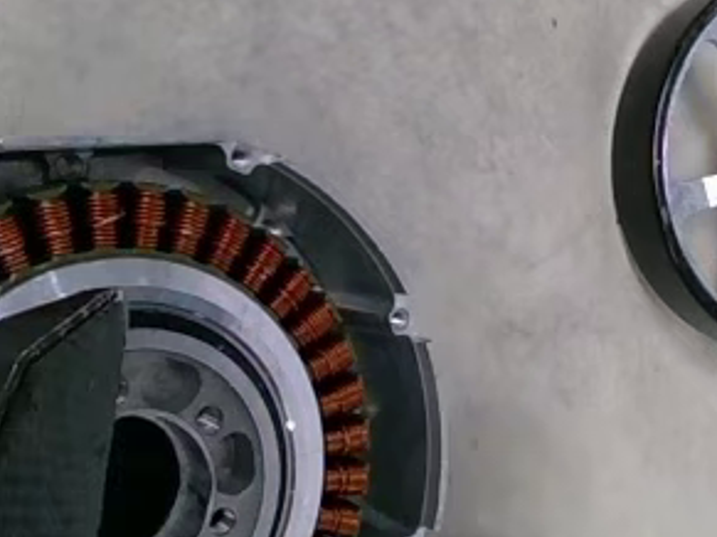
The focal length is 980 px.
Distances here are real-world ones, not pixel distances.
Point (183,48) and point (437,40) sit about 5 centimetres from each other.
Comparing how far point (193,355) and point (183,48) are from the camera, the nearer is point (193,355).
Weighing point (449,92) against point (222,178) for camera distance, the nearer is point (222,178).
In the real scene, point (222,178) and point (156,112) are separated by 2 centimetres, point to point.
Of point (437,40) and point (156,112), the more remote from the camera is point (437,40).
